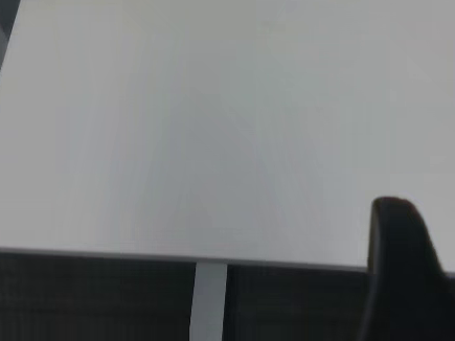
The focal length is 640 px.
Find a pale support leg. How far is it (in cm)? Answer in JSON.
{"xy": [206, 312], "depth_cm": 132.1}
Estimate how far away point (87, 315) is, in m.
1.334
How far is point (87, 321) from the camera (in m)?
1.329
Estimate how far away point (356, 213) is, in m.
0.501
